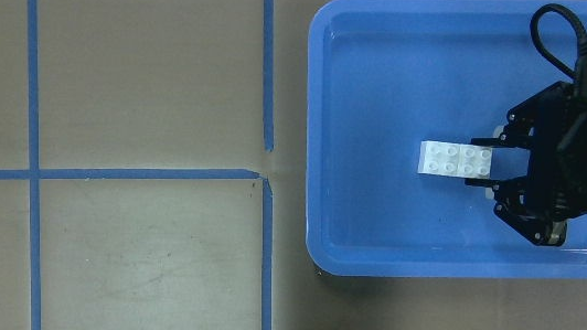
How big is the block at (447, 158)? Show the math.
Physical span ≈ 6.8 cm
Edges: (419, 156), (490, 163)
Span in pixels = √((490 − 419)² + (163 − 156)²) = 71 px
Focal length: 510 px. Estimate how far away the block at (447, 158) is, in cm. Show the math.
Distance from the camera = focal length × physical span / span in pixels = 510 × 6.8 / 71 = 48.8 cm
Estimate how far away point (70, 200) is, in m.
0.533
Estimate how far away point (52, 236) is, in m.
0.535
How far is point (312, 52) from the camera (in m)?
0.485
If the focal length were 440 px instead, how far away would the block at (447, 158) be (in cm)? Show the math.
Distance from the camera = focal length × physical span / span in pixels = 440 × 6.8 / 71 = 42.1 cm
